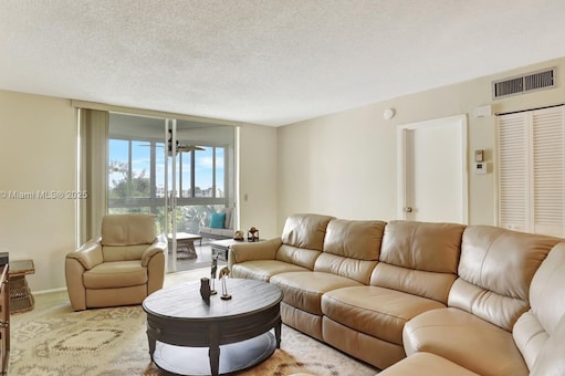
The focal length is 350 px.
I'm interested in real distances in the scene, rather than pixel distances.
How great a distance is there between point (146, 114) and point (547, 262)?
5027 millimetres

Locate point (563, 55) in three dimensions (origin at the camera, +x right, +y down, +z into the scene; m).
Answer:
(2.57, -1.21, 3.06)

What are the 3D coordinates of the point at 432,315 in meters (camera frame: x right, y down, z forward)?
(0.93, 0.79, 2.07)

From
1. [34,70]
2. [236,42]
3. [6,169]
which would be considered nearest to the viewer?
[236,42]

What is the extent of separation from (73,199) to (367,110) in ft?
13.7

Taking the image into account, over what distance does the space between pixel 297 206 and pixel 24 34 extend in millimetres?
4349

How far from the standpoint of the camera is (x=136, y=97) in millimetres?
4511

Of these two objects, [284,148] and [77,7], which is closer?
[77,7]

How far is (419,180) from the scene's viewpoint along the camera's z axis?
4.38m

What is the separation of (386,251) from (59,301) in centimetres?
376

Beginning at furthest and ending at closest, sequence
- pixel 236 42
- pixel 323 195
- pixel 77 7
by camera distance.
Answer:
pixel 323 195, pixel 236 42, pixel 77 7

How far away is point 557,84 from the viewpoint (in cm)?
312

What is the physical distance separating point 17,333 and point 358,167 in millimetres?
4293

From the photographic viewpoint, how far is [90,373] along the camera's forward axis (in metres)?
2.43

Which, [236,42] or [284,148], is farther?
[284,148]

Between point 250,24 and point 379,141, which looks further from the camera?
point 379,141

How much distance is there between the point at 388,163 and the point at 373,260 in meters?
1.95

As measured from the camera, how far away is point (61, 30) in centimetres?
269

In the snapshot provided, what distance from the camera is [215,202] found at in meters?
6.13

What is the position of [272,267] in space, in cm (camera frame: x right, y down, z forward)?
(-10, 84, 364)

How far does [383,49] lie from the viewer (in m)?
2.97

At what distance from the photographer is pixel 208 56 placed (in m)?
3.18

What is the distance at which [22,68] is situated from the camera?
3.52 m
